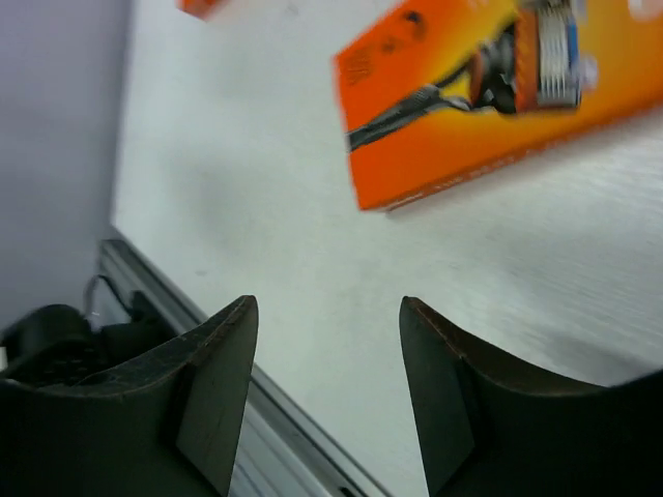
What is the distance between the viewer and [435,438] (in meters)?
0.098

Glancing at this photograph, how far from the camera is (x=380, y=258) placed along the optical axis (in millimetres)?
262

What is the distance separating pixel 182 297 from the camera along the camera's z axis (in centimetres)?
48.7

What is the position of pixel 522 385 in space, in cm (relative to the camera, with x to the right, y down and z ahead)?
(3.1, 2.2, 6.5)

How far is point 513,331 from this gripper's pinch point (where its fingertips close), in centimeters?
10.7

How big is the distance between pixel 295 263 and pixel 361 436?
5.32 inches

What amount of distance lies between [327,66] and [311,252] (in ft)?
0.461

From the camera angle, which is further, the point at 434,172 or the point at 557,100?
the point at 434,172

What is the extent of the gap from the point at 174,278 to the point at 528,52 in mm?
454

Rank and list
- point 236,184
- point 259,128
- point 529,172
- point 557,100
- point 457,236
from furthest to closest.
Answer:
1. point 236,184
2. point 259,128
3. point 457,236
4. point 529,172
5. point 557,100

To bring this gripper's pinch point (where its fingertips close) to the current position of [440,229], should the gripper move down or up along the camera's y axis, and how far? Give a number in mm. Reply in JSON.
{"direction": "up", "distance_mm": 29}

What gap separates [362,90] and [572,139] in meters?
0.118

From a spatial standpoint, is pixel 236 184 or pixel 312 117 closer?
pixel 312 117

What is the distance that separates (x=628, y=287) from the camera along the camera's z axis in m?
0.163

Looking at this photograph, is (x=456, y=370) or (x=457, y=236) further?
(x=457, y=236)

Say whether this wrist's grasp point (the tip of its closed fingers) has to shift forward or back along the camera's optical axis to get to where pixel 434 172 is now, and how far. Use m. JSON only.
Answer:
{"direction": "forward", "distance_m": 0.056}

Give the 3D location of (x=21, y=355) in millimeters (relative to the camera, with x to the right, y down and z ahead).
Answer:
(-293, 103, 384)

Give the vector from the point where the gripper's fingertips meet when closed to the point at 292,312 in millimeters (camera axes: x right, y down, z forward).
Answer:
(-27, 33, 178)

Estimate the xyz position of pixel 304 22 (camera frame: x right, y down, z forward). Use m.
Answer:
(-0.021, -0.183, 0.330)

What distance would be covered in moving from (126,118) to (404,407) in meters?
0.637

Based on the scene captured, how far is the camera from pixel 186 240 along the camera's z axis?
0.485 metres

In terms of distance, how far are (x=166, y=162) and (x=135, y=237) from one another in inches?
6.16

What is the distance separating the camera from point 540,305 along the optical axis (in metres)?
0.189

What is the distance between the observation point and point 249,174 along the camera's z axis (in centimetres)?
38.5

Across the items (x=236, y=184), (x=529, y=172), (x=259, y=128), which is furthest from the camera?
(x=236, y=184)

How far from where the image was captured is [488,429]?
6.5 centimetres

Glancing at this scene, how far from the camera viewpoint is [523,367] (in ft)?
0.264
